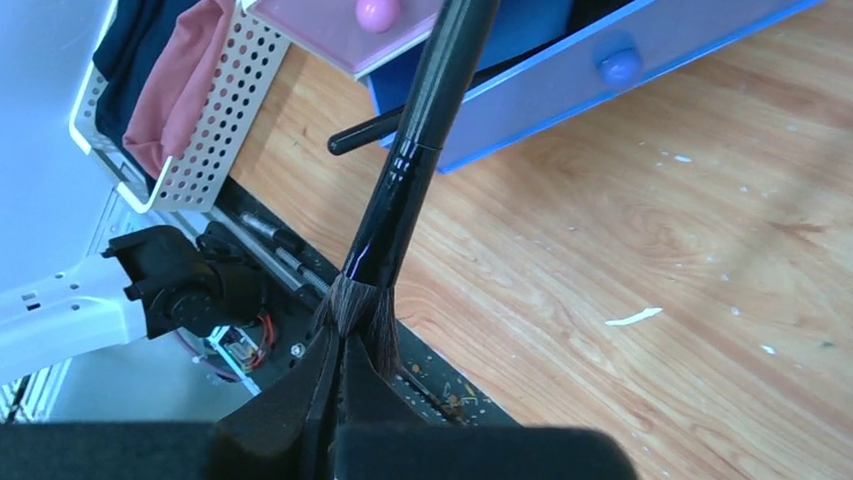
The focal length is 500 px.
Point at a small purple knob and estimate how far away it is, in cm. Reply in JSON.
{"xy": [620, 68], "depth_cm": 22.6}
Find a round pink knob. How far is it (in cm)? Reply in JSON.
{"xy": [376, 22], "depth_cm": 20.7}
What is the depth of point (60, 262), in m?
0.69
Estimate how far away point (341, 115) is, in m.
0.47
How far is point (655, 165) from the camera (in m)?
0.32
